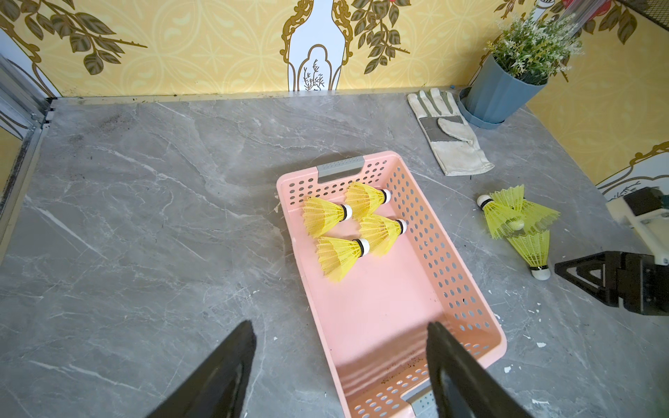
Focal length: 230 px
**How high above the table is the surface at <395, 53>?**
About 0.069 metres.

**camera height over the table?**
About 0.364 metres.

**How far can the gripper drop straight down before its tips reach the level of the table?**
About 0.258 metres.

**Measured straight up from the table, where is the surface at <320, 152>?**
About 0.000 metres.

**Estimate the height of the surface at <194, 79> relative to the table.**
About 0.018 metres.

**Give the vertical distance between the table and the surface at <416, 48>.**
About 0.081 metres.

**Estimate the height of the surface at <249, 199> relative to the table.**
About 0.000 metres.

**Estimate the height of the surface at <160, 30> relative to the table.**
About 0.105 metres.

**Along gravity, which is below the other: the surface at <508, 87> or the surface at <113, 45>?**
The surface at <113, 45>.

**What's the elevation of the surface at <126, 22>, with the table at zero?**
About 0.115 metres.

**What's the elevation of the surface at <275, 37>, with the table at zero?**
About 0.096 metres.

